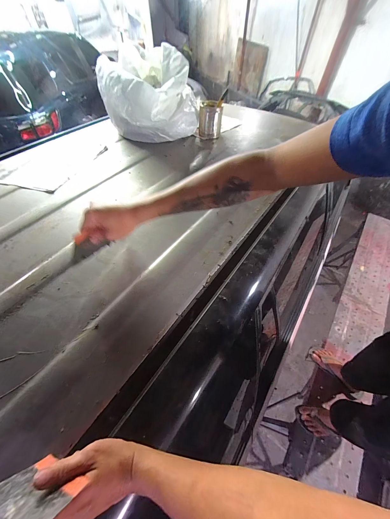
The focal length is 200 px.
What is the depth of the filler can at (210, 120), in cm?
84.9
